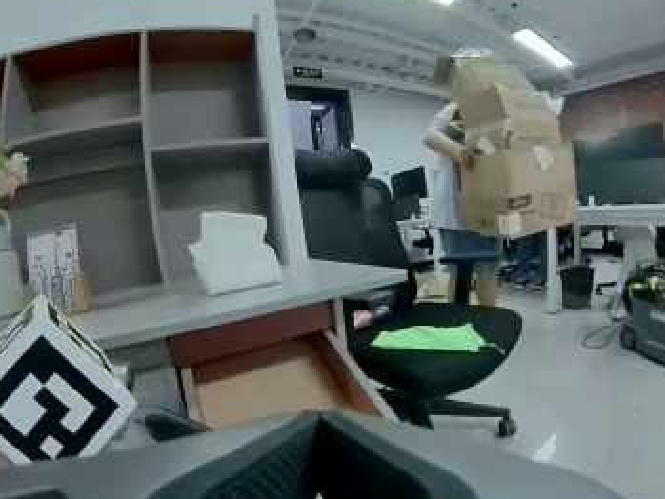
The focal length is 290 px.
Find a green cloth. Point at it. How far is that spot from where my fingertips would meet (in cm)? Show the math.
Where the fingertips would meet: at (301, 412), depth ≈ 10.7 cm
Green cloth: at (437, 334), depth ≈ 75.9 cm
Forward = object depth - fingertip depth = 75.9 - 10.7 = 65.2 cm
Right of the fingertips ≈ 33.5 cm
Down from the fingertips ≈ 10.6 cm
Distance = √(forward² + right² + down²) = √(65.2² + 33.5² + 10.6²) = 74.1 cm
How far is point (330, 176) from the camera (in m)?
1.11
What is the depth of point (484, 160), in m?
0.99
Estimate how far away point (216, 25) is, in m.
0.60
